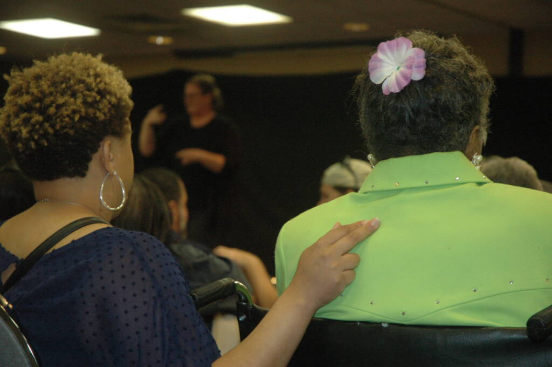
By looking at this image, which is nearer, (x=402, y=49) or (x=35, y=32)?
(x=402, y=49)

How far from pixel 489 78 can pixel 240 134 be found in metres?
9.47

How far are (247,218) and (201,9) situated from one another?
108 inches

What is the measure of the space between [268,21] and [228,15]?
0.61m

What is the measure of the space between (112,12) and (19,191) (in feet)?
15.4

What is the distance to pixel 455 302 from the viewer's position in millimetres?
1843

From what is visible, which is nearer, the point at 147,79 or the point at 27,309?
the point at 27,309

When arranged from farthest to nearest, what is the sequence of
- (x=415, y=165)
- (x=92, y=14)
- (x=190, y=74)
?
(x=190, y=74)
(x=92, y=14)
(x=415, y=165)

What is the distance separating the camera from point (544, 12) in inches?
348

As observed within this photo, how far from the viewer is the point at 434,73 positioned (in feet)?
6.79

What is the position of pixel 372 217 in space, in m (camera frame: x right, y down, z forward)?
(0.16, 0.06, 2.10)

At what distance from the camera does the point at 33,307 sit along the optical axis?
211 cm

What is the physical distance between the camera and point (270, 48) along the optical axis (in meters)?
11.8

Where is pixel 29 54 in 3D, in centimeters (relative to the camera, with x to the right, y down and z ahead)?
(-242, -126, 1237)

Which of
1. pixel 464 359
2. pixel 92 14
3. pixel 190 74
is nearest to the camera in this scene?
pixel 464 359

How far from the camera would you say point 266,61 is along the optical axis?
39.9 feet

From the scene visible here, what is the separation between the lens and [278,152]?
1143 cm

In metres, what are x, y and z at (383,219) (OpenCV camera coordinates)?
(0.17, 0.06, 2.06)

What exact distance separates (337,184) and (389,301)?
4648 millimetres

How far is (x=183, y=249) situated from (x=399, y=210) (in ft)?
8.58

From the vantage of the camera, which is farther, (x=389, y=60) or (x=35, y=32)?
(x=35, y=32)

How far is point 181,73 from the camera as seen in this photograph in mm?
11711

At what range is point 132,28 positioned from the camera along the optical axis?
9977mm
